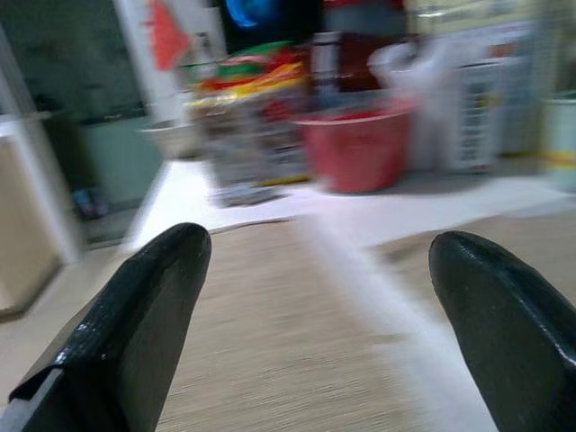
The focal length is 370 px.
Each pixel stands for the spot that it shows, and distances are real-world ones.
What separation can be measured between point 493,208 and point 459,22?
0.745 feet

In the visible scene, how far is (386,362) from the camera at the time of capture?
0.586 ft

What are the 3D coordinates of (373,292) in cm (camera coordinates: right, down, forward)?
(5.3, 4.9, 23.1)

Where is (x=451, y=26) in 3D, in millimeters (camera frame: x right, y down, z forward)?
(183, -214, 409)

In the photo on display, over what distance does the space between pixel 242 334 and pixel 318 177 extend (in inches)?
9.65

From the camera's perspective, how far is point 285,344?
0.654 feet

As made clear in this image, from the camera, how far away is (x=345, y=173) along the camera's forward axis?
1.261 feet

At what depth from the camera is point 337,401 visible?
0.16 m

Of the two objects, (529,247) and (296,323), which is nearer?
(296,323)

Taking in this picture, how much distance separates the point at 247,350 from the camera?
19.9cm

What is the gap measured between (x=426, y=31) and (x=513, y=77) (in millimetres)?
116

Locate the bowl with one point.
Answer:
(355,149)

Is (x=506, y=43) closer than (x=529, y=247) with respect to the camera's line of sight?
No

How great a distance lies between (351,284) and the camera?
0.796ft

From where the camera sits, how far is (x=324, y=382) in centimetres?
17.3

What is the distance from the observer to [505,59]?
381 mm

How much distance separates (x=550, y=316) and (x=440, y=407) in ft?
0.37

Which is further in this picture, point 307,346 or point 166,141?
point 166,141
